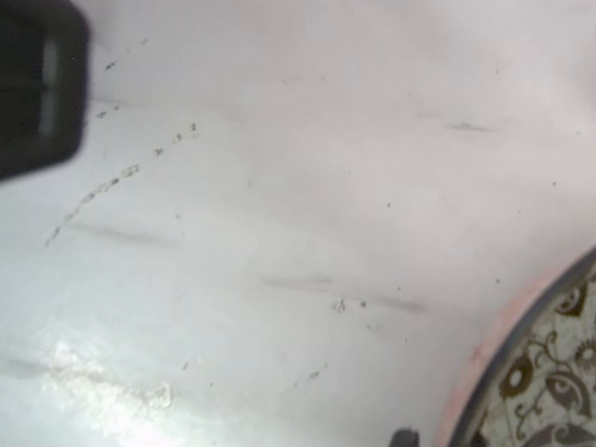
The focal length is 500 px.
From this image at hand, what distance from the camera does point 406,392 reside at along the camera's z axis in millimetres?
141

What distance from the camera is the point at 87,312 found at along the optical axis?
157 millimetres

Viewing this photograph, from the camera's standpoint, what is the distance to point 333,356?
0.145 meters

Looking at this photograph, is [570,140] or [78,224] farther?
[78,224]

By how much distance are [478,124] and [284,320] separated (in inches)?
3.04

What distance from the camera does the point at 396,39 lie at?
148mm

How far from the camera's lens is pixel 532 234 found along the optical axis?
137 millimetres

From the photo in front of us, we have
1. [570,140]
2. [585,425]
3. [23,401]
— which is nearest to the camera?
[585,425]

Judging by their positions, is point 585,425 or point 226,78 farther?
point 226,78

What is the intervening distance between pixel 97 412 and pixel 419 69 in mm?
124

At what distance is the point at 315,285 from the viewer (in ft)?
0.483

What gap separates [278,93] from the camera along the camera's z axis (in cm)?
15.2

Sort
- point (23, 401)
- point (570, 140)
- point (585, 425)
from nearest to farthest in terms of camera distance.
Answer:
point (585, 425) < point (570, 140) < point (23, 401)

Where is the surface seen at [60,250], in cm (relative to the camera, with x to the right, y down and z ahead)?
(-6.1, 0.6, 15.9)

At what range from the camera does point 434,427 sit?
13.9 centimetres

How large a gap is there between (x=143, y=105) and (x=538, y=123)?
0.382ft

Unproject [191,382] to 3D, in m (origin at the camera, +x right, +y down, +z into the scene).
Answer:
(-0.026, 0.039, 0.151)

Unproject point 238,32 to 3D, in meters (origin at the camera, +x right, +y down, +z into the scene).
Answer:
(-0.016, -0.054, 0.156)

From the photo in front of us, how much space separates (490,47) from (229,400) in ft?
0.398

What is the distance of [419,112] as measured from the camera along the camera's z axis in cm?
14.5

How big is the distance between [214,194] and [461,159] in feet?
0.235

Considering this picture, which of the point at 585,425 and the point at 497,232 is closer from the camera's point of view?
the point at 585,425

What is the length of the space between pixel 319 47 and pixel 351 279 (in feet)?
0.215
